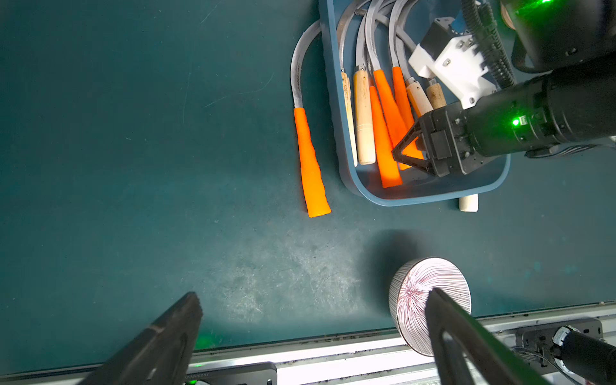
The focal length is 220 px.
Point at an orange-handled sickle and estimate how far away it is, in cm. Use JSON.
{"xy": [317, 205], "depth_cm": 28.9}
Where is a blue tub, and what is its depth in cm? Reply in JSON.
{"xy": [482, 179], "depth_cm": 30.5}
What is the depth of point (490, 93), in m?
0.212
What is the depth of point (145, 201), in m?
0.261
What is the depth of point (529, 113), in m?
0.167
